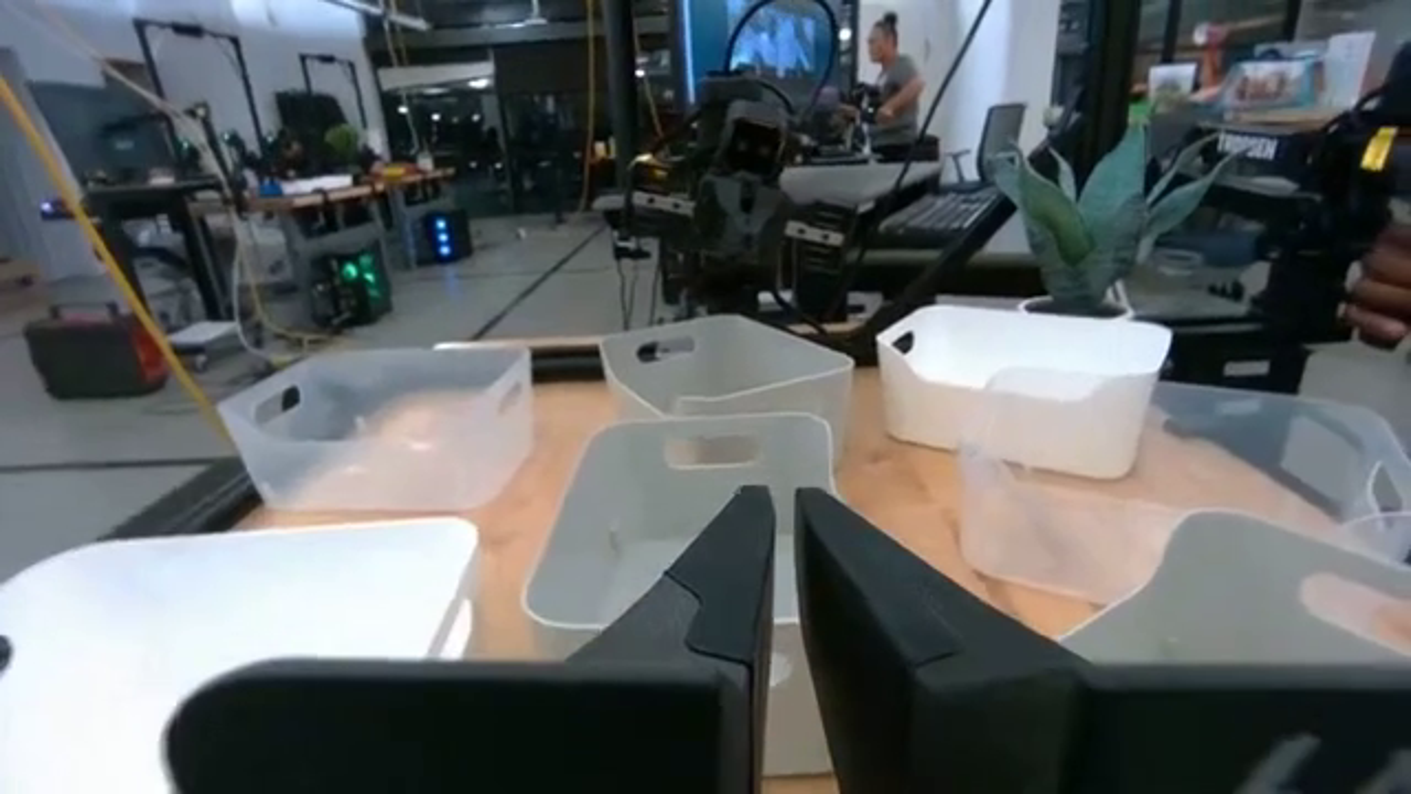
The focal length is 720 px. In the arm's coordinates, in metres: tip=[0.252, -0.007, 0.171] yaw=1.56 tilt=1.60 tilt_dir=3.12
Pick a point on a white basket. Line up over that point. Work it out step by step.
White basket: pixel (433, 451)
Where the gripper would land: below the picture
Offset right in the picture ≈ -0.209 m
Offset up in the picture ≈ 0.359 m
Picture right, in the arm's axes = (cos(yaw), sin(yaw)) = (cos(1.56), sin(1.56)) = (0.011, 1.000)
Picture up, in the arm's axes = (-sin(yaw), cos(yaw)) = (-1.000, 0.011)
Move = offset right × picture right + offset up × picture up = -0.209 × (0.011, 1.000) + 0.359 × (-1.000, 0.011) = (-0.361, -0.205) m
Goal = tip + move = (0.252, -0.007) + (-0.361, -0.205) = (-0.109, -0.212) m
Distance to move = √((-0.361)² + (-0.205)²) = 0.415 m
Lined up already (within 0.02 m)? 0.415 ≥ 0.02, so no
